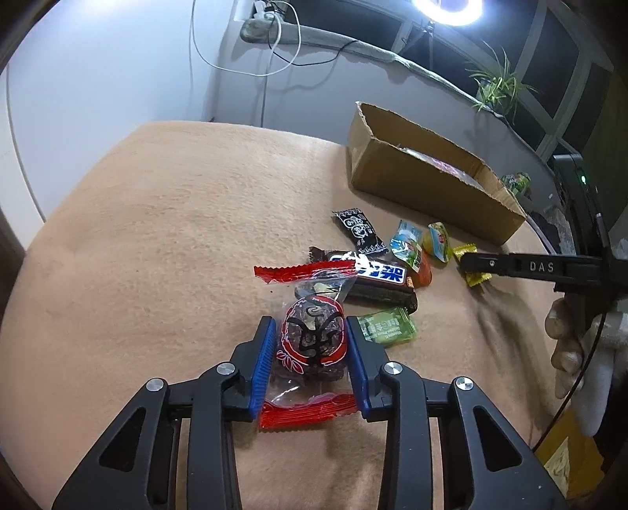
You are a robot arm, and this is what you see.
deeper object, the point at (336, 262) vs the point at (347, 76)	The point at (347, 76).
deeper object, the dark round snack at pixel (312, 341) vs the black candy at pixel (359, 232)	The black candy.
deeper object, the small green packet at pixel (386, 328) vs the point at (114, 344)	The small green packet at pixel (386, 328).
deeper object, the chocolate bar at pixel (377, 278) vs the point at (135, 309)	The chocolate bar at pixel (377, 278).
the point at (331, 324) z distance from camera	4.0 inches.
